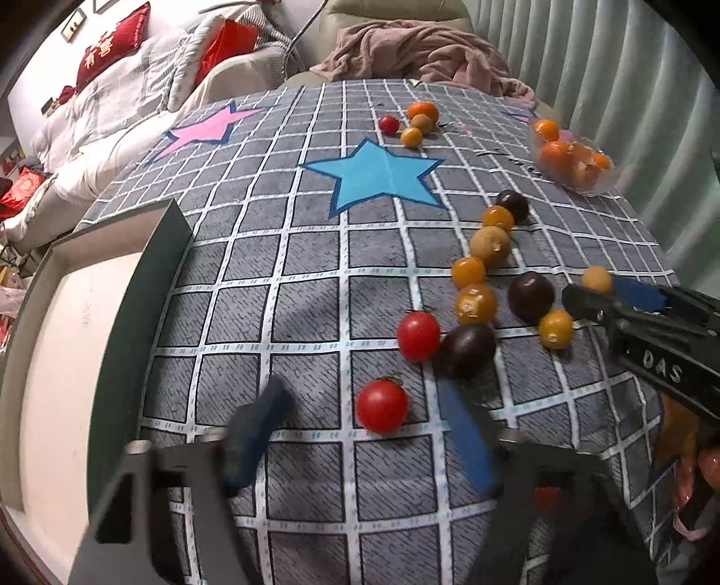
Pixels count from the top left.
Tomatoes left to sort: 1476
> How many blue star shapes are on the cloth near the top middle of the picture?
There is one blue star there.
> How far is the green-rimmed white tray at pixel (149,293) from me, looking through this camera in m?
0.124
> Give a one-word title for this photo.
Tomatoes
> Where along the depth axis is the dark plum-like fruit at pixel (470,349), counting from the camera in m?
0.111
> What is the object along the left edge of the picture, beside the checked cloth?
It is a shallow tray with a white inside and a dark green outer side.
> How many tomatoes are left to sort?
There are 1476 tomatoes left to sort.
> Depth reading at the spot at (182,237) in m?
0.164
